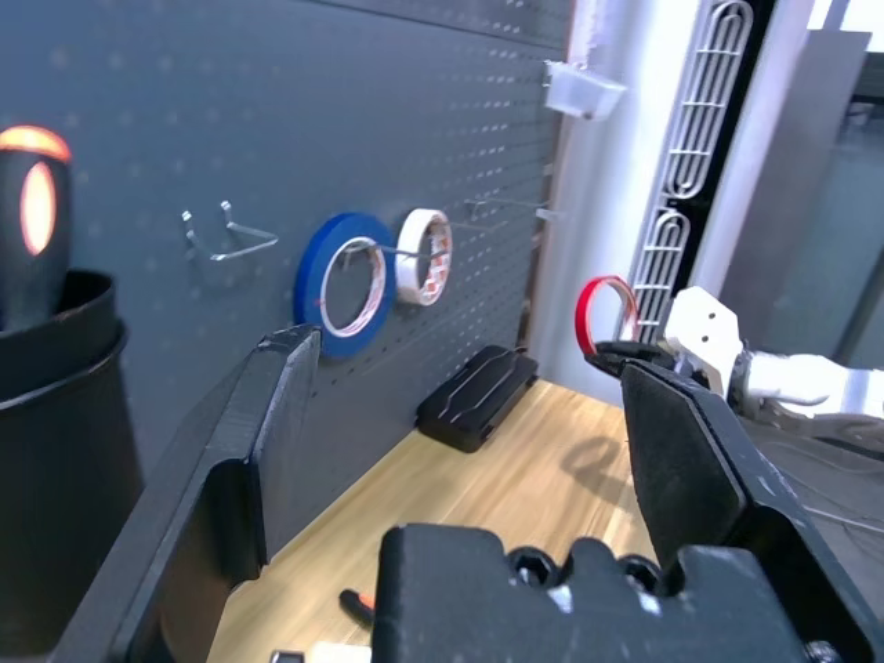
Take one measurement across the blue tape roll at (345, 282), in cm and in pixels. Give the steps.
True span ≈ 11.2 cm
Opposite edges: (333, 357), (357, 214)
Apparent span = √((357 - 333)² + (357 - 214)²) = 145 px
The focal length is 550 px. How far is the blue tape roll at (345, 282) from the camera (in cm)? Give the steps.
Depth = focal length × true span / apparent span = 550 × 11.2 / 145 = 42.5 cm
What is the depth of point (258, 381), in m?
0.094
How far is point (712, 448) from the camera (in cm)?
9.0
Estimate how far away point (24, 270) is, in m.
0.202
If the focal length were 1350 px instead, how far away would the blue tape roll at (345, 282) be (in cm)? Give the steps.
Depth = focal length × true span / apparent span = 1350 × 11.2 / 145 = 104.3 cm
